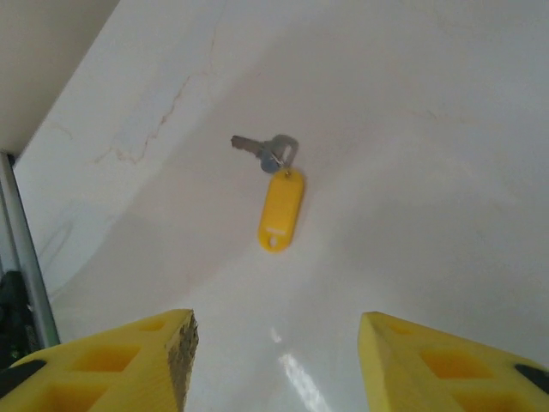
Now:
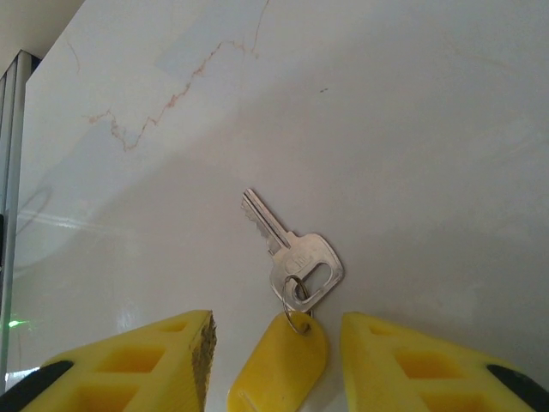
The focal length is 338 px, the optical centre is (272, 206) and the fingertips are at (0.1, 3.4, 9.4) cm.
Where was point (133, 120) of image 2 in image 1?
[135, 143]
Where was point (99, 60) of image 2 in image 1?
[89, 123]
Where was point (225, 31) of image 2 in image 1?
[189, 69]
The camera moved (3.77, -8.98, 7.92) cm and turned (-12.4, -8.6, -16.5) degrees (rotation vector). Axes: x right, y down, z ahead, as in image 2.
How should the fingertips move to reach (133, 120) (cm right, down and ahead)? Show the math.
In image 1: (135, 143)
Lens distortion: small
Corrected for the turn = (135, 143) rotated by (12.4, 8.6, 16.5) degrees = (217, 37)
Shift in x = 217 - 133 = 84 px
Pixels from centre = 217 - 272 = -55 px
Depth = (focal length * move right - pixels from centre * move ahead) / shift = (338 * 3.77 - (-55) * 7.92) / 84 = (1274.26 - (-435.6)) / 84 = 1709.86 / 84 = 20.4 cm
Right of the camera = (x - centre x) * depth / focal length = (133 - 272) * 20.4 / 338 = -8.4 cm
Down from the camera = (y - centre y) * depth / focal length = (120 - 206) * 20.4 / 338 = -5.2 cm
Offset = (right, down, depth) - fingertips = (-8.4, -5.2, 20.4) - (0.1, 3.4, 9.4) = (-8.5, -8.6, 11.0) cm
Would the fingertips close on that exact spot? no
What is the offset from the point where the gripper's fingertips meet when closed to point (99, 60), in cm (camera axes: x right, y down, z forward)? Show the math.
In image 1: (89, 123)
Lens distortion: small
Corrected for the turn = (89, 123) rotated by (12.4, 8.6, 16.5) degrees = (178, 4)
Shift in x = 178 - 99 = 79 px
Pixels from centre = 178 - 272 = -94 px
Depth = (focal length * move right - pixels from centre * move ahead) / shift = (338 * 3.77 - (-94) * 7.92) / 79 = (1274.26 - (-744.48)) / 79 = 2018.74 / 79 = 25.6 cm
Right of the camera ~ -13.3 cm
Down from the camera ~ -11.2 cm
Offset = (right, down, depth) - fingertips = (-13.3, -11.2, 25.6) - (0.1, 3.4, 9.4) = (-13.4, -14.6, 16.2) cm
Would the fingertips close on that exact spot? no
